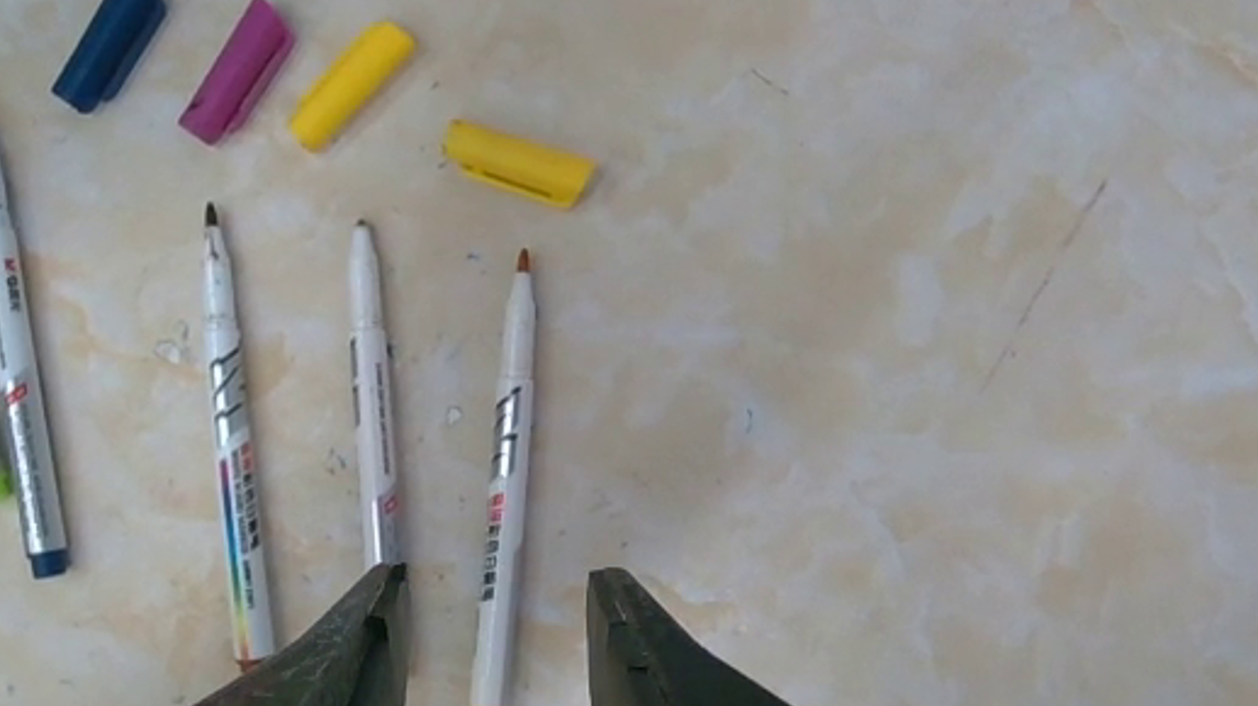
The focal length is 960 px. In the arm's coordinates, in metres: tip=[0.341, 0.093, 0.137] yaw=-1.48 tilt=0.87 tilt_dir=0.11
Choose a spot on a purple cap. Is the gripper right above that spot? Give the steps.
Purple cap: pixel (259, 45)
Spot straight below the gripper: (514, 527)
Offset right in the image ≈ -0.071 m
Offset up in the image ≈ 0.132 m
Image right, in the arm's axes = (cos(yaw), sin(yaw)) = (cos(-1.48), sin(-1.48)) = (0.091, -0.996)
Image up, in the arm's axes = (-sin(yaw), cos(yaw)) = (0.996, 0.091)
Move = offset right × image right + offset up × image up = -0.071 × (0.091, -0.996) + 0.132 × (0.996, 0.091) = (0.125, 0.083) m
Target = tip + move = (0.341, 0.093) + (0.125, 0.083) = (0.466, 0.176) m
Distance to move = √(0.125² + 0.083²) = 0.150 m
Lined up (within 0.02 m)? 0.150 ≥ 0.02, so no
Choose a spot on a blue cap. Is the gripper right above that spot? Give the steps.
Blue cap: pixel (127, 18)
Spot straight below the gripper: (514, 527)
Offset right in the image ≈ -0.108 m
Offset up in the image ≈ 0.139 m
Image right, in the arm's axes = (cos(yaw), sin(yaw)) = (cos(-1.48), sin(-1.48)) = (0.091, -0.996)
Image up, in the arm's axes = (-sin(yaw), cos(yaw)) = (0.996, 0.091)
Move = offset right × image right + offset up × image up = -0.108 × (0.091, -0.996) + 0.139 × (0.996, 0.091) = (0.129, 0.120) m
Target = tip + move = (0.341, 0.093) + (0.129, 0.120) = (0.470, 0.213) m
Distance to move = √(0.129² + 0.120²) = 0.176 m
Lined up (within 0.02 m)? 0.176 ≥ 0.02, so no
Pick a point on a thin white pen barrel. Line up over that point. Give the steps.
Thin white pen barrel: pixel (225, 354)
Spot straight below the gripper: (514, 527)
Offset right in the image ≈ -0.080 m
Offset up in the image ≈ 0.046 m
Image right, in the arm's axes = (cos(yaw), sin(yaw)) = (cos(-1.48), sin(-1.48)) = (0.091, -0.996)
Image up, in the arm's axes = (-sin(yaw), cos(yaw)) = (0.996, 0.091)
Move = offset right × image right + offset up × image up = -0.080 × (0.091, -0.996) + 0.046 × (0.996, 0.091) = (0.039, 0.084) m
Target = tip + move = (0.341, 0.093) + (0.039, 0.084) = (0.380, 0.177) m
Distance to move = √(0.039² + 0.084²) = 0.093 m
Lined up to begin with (within 0.02 m)? 0.093 ≥ 0.02, so no
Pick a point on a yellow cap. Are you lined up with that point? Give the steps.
Yellow cap: pixel (383, 49)
Spot straight below the gripper: (514, 527)
Offset right in the image ≈ -0.036 m
Offset up in the image ≈ 0.130 m
Image right, in the arm's axes = (cos(yaw), sin(yaw)) = (cos(-1.48), sin(-1.48)) = (0.091, -0.996)
Image up, in the arm's axes = (-sin(yaw), cos(yaw)) = (0.996, 0.091)
Move = offset right × image right + offset up × image up = -0.036 × (0.091, -0.996) + 0.130 × (0.996, 0.091) = (0.126, 0.048) m
Target = tip + move = (0.341, 0.093) + (0.126, 0.048) = (0.467, 0.141) m
Distance to move = √(0.126² + 0.048²) = 0.135 m
Lined up (within 0.02 m)? 0.135 ≥ 0.02, so no
